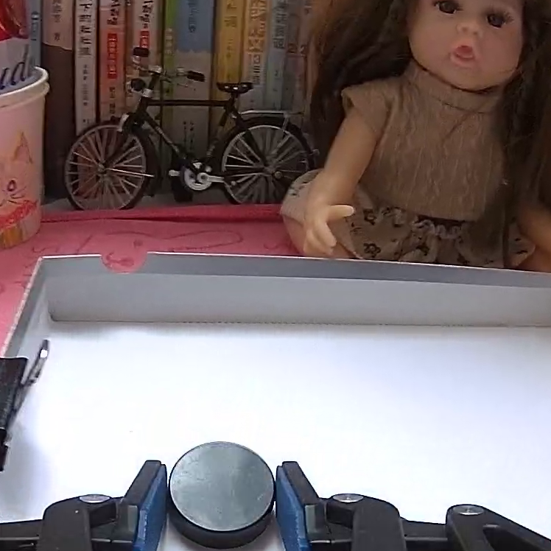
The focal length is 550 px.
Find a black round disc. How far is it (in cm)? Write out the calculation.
Position in the image: (222, 485)
Edges: (221, 441), (221, 549)
Size in the image = 549 - 441 = 108 px
Physical size ≈ 3.3 cm
Depth = focal length · physical size / size in the image = 550 · 3.3 / 108 = 16.8 cm
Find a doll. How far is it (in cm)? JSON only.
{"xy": [436, 128], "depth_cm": 28.0}
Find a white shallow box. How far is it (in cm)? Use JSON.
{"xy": [303, 290], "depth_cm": 25.2}
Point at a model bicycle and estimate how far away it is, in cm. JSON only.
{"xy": [189, 150], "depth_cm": 36.1}
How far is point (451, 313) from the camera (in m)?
0.266
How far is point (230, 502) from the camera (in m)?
0.157
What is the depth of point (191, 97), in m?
0.352
